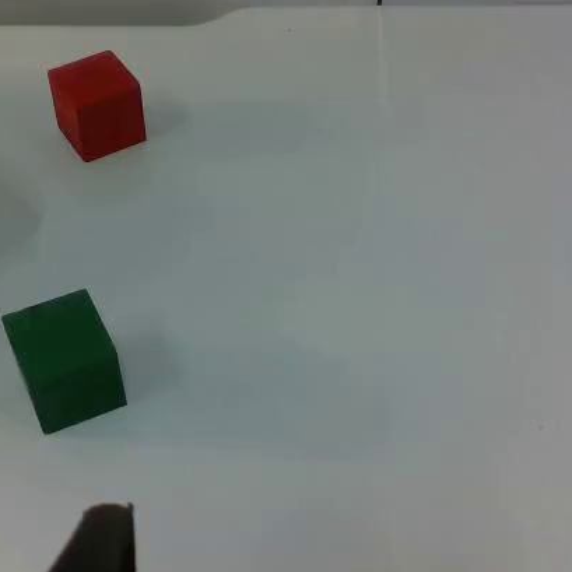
[INFO] camera proximity the green cube seen at (66, 361) vs the red cube seen at (97, 104): green cube
[INFO] longest extent of the green cube seen at (66, 361) (mm): 68
[INFO] the green cube seen at (66, 361) span across (mm): 48
